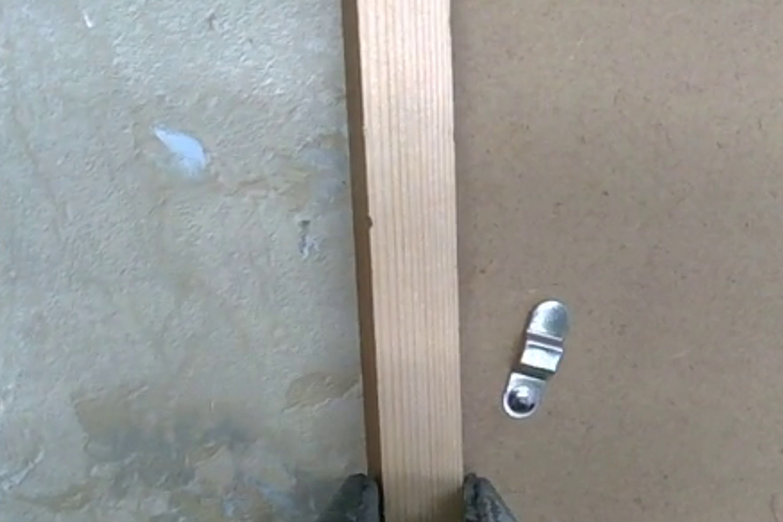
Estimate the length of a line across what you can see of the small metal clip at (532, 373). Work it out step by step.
True size ≈ 2.3 cm
Opposite edges: (518, 416), (558, 301)
Size in the image = √((558 − 518)² + (416 − 301)²) = 122 px
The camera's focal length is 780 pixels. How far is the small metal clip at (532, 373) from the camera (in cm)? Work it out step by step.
Distance from the camera = focal length × true size ÷ size in the image = 780 × 2.3 ÷ 122 = 14.7 cm
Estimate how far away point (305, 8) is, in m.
0.133
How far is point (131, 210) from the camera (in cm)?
13.5
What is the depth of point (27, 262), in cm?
13.3
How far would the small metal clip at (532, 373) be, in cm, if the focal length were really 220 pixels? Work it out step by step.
Distance from the camera = focal length × true size ÷ size in the image = 220 × 2.3 ÷ 122 = 4.1 cm
